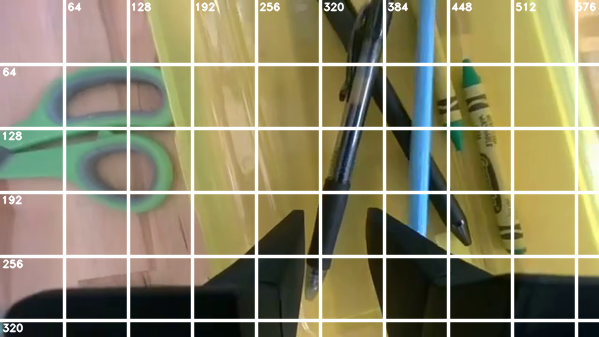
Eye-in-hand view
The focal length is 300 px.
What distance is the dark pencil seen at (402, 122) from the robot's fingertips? 6cm
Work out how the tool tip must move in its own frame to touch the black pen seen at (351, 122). 1cm right; 3cm up; 3cm forward
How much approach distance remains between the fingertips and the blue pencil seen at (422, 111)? 3cm
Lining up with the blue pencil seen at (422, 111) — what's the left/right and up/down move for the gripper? 4cm right; 3cm up
